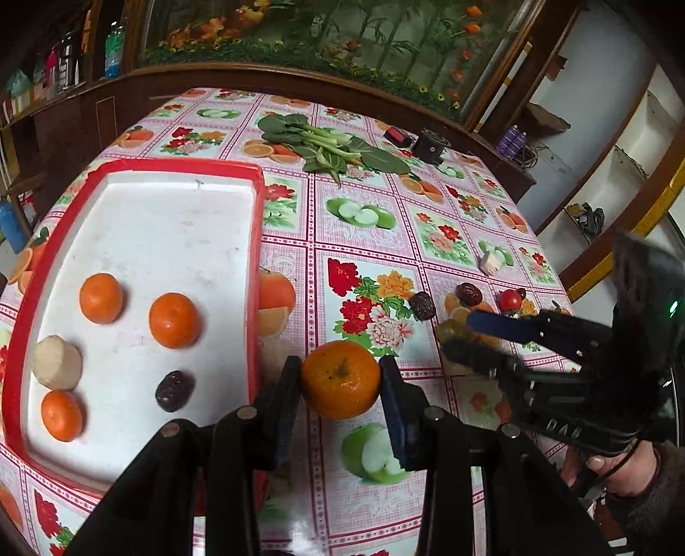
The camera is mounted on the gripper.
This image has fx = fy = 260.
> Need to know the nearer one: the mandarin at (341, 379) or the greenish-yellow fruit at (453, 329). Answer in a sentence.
Comparing the mandarin at (341, 379) with the greenish-yellow fruit at (453, 329), the nearer to the camera is the mandarin.
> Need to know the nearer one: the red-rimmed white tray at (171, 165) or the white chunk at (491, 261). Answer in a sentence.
Comparing the red-rimmed white tray at (171, 165) with the white chunk at (491, 261), the nearer to the camera is the red-rimmed white tray.
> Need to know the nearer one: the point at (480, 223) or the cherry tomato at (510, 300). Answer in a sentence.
Comparing the point at (480, 223) with the cherry tomato at (510, 300), the nearer to the camera is the cherry tomato at (510, 300).
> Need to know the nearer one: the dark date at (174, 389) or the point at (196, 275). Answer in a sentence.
Comparing the dark date at (174, 389) with the point at (196, 275), the nearer to the camera is the dark date at (174, 389).
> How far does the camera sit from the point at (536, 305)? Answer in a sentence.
The estimated depth of the point at (536, 305) from the camera is 33.2 cm.
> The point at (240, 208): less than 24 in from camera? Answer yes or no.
Yes.
